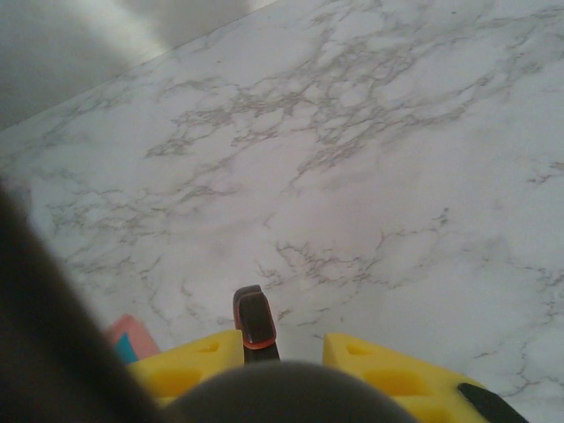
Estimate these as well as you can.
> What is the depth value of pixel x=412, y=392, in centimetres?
6.9
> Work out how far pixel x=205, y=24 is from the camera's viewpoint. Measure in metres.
0.460
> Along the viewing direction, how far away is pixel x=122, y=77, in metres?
0.498
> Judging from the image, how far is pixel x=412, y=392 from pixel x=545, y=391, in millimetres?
217
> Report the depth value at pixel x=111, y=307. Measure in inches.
13.8
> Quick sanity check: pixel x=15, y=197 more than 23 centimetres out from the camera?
yes
